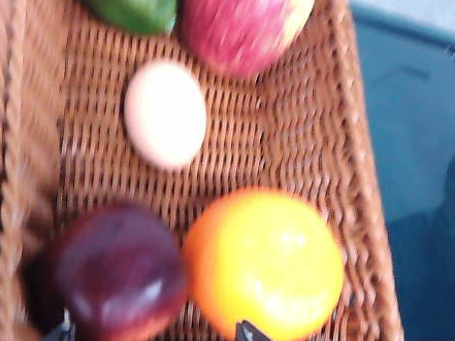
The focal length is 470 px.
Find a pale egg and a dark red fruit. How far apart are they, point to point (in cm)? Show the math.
Pale egg: pixel (166, 114), depth ≈ 23.9 cm
Dark red fruit: pixel (117, 276), depth ≈ 18.2 cm
Difference in the image plane ≈ 7.9 cm
Depth difference = 23.9 − 18.2 = 5.7 cm
Distance = √(difference in the image plane² + depth difference²) = √(7.9² + 5.7²) = 9.7 cm
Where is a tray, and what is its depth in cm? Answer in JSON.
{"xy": [425, 183], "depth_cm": 35.5}
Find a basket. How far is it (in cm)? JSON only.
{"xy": [3, 236], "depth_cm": 17.9}
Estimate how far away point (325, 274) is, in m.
0.214
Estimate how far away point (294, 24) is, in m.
0.259
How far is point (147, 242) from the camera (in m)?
0.190
